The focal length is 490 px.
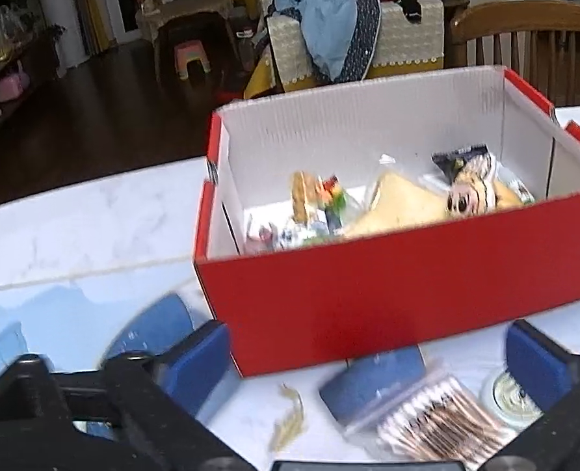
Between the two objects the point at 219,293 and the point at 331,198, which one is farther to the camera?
the point at 331,198

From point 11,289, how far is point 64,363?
145mm

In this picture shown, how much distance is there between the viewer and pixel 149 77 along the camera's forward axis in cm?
334.7

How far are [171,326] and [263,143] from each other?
18.1 centimetres

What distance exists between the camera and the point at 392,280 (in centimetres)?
27.2

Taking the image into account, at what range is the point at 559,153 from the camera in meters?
0.340

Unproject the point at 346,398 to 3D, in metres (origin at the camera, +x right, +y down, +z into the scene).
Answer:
(0.034, 0.104, 0.296)

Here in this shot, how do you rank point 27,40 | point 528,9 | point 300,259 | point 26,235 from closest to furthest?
point 300,259
point 26,235
point 528,9
point 27,40

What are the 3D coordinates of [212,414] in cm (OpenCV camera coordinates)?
(-5.3, 11.8, 30.4)

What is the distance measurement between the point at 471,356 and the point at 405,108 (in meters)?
0.234

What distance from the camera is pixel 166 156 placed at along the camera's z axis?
2.273 meters

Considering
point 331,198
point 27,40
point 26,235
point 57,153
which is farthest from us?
point 27,40

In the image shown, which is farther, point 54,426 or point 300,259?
point 300,259

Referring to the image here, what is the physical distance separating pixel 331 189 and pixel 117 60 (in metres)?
4.198

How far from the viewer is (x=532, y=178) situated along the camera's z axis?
0.398m

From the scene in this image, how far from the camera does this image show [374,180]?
18.32 inches

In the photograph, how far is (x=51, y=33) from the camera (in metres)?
3.727

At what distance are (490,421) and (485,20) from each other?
3.117 feet

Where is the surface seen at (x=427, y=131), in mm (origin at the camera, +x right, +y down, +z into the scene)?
(129, -98, 440)

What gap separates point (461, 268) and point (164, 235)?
0.301 meters

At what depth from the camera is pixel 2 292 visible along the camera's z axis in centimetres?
44.3

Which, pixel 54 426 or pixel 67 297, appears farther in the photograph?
pixel 67 297

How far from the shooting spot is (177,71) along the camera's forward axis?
10.805 feet
